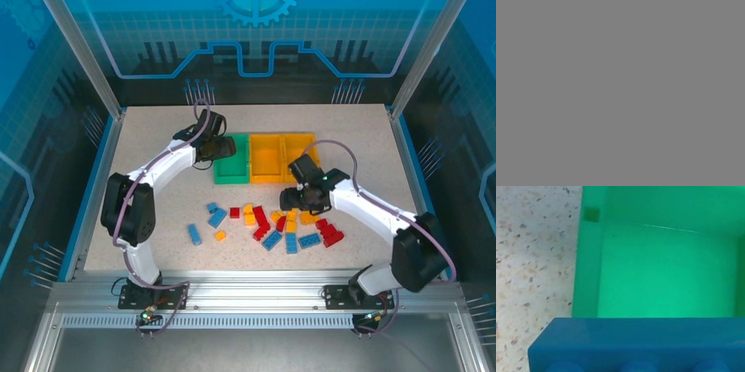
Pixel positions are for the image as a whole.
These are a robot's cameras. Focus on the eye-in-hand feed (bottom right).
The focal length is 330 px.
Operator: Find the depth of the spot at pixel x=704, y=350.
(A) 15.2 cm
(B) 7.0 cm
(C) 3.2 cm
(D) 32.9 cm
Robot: B
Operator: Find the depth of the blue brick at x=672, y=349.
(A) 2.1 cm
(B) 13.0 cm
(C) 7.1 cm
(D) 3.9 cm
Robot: C
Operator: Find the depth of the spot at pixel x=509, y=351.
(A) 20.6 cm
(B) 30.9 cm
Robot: A
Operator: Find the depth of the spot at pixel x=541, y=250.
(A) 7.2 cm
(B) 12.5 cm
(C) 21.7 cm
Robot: C
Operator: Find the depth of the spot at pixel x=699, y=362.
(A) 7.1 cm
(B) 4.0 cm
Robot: A
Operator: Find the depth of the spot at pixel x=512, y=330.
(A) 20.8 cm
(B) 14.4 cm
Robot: A
